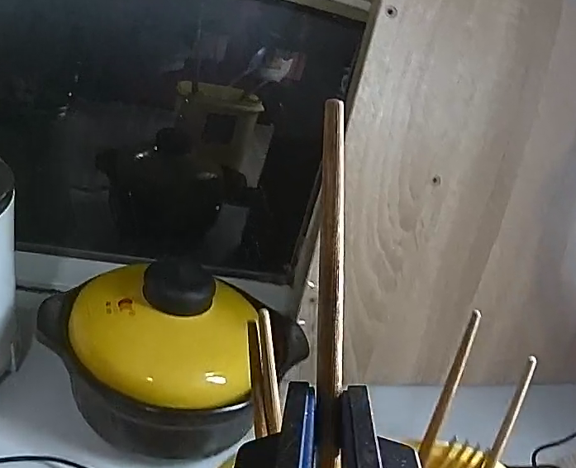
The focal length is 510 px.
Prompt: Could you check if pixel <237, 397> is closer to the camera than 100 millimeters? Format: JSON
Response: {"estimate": false}

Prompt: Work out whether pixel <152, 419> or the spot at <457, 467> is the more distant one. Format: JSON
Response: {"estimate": "pixel <152, 419>"}

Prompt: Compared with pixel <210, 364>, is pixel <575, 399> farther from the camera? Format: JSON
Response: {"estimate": true}

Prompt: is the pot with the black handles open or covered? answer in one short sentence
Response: it's covered with its lid.

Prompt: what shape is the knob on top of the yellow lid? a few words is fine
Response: round and squat

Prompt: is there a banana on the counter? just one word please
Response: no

